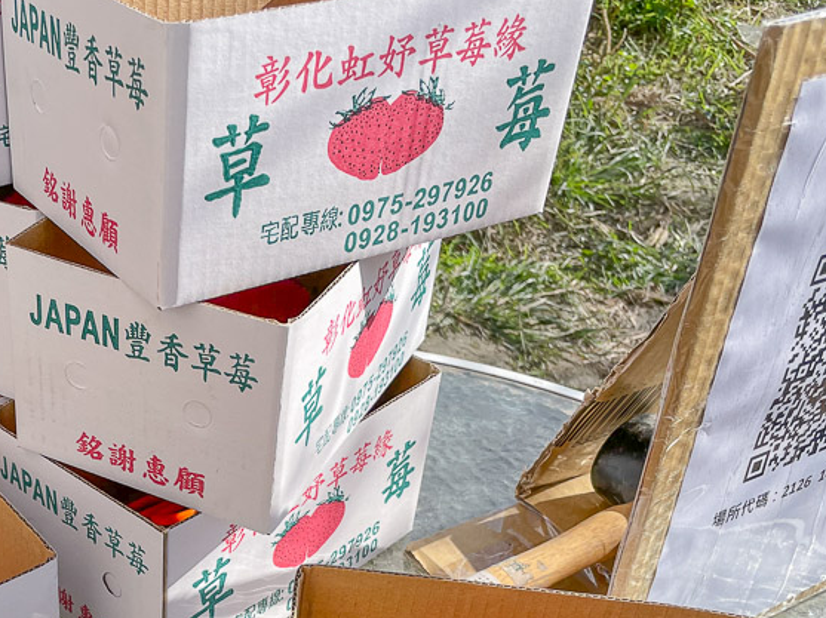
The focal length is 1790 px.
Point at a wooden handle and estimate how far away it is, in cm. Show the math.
Pixel: (562, 552)
Opposite edges: (475, 581), (630, 515)
Span in pixels = sqrt((630 - 475)^2 + (581 - 515)^2) = 168 px
Real span ≈ 9.0 cm
Distance from the camera = focal length * real span / span in pixels = 1790 * 9.0 / 168 = 95.9 cm
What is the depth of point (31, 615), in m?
0.831
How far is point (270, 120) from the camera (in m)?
0.747
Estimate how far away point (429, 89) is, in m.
0.781
